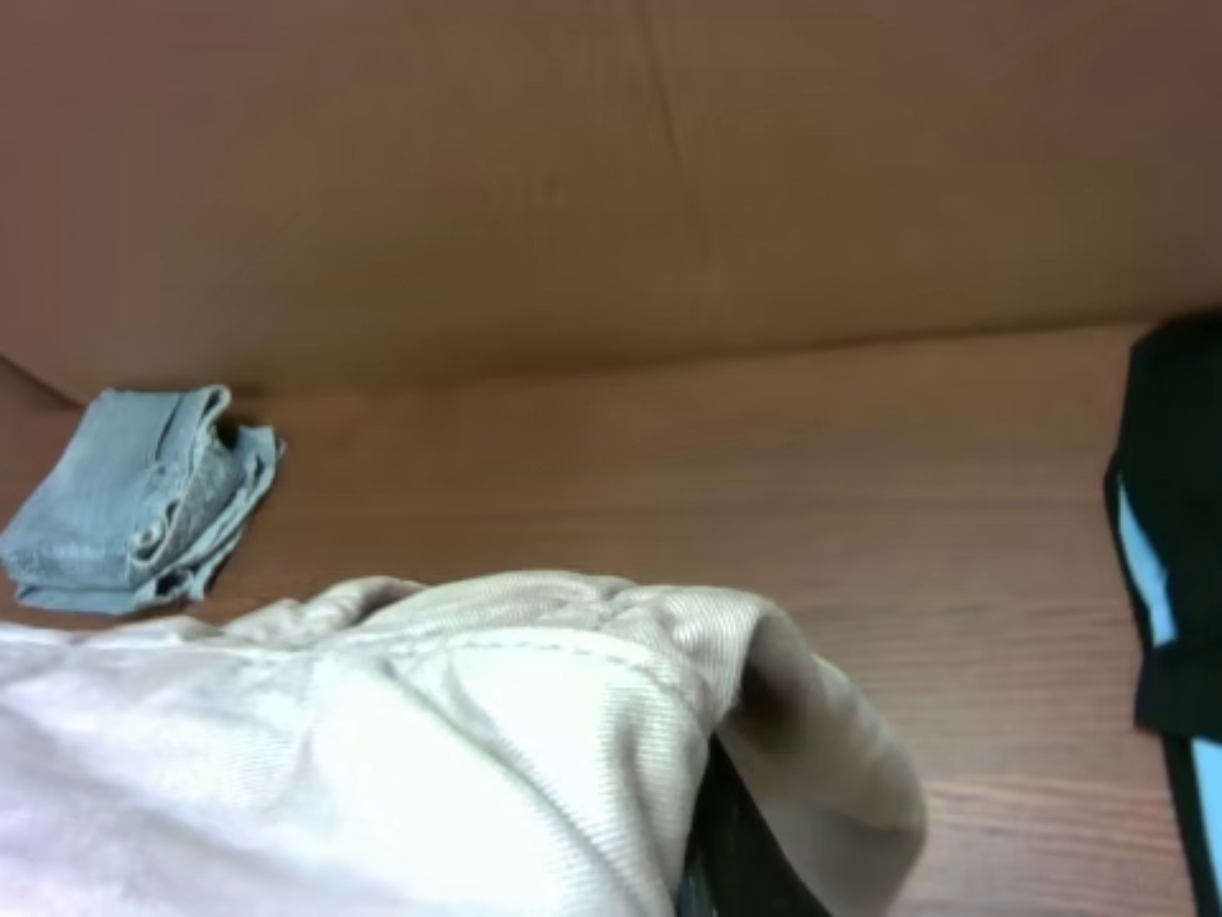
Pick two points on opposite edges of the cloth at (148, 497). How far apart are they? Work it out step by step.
Physical size ≈ 26.4 cm
Opposite edges: (70, 610), (223, 391)
Apparent size = √((223 − 70)² + (610 − 391)²) = 267 px
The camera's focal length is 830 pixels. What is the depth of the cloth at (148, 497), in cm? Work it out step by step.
Distance from the camera = focal length × physical size ÷ apparent size = 830 × 26.4 ÷ 267 = 82.1 cm
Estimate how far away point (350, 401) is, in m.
0.90
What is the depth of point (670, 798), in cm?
7.0
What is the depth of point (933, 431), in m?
0.68
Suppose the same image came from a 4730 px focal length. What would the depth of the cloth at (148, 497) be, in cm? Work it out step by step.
Distance from the camera = focal length × physical size ÷ apparent size = 4730 × 26.4 ÷ 267 = 467.7 cm
